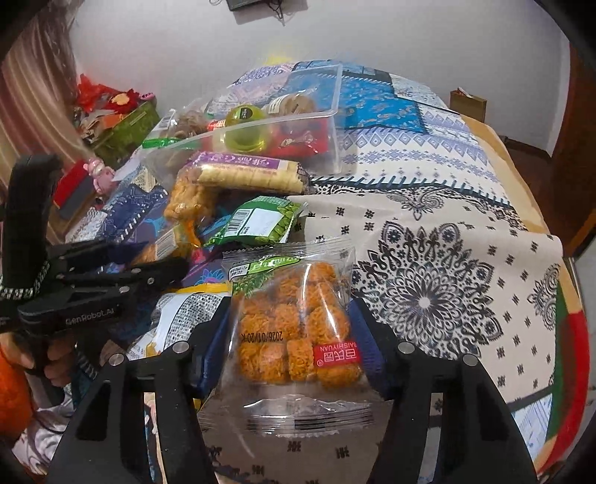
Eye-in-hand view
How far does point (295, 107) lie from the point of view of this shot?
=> 19.3 centimetres
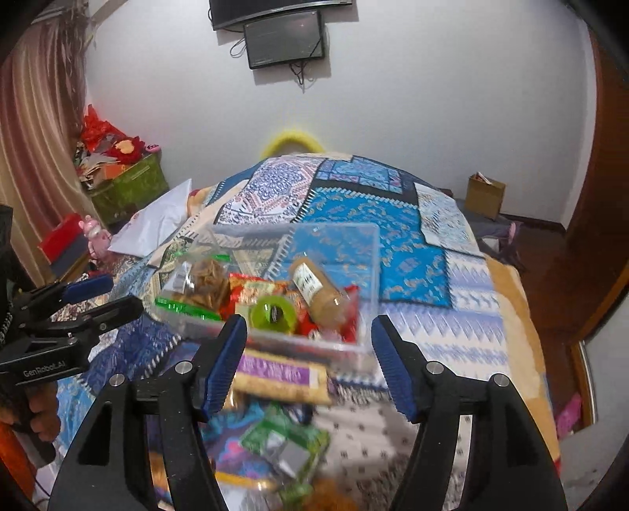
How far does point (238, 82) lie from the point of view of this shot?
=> 104.2 centimetres
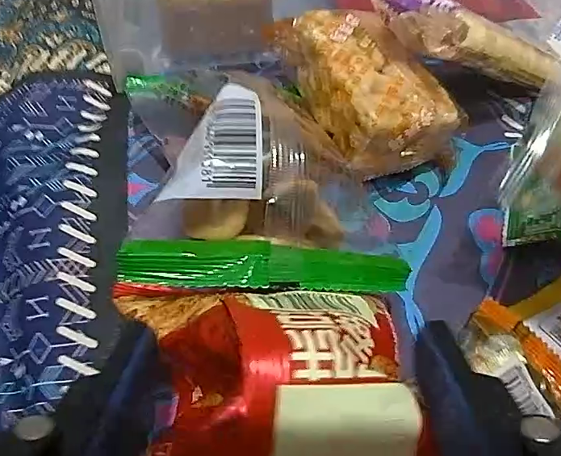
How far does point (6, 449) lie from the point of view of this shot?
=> 6.7 centimetres
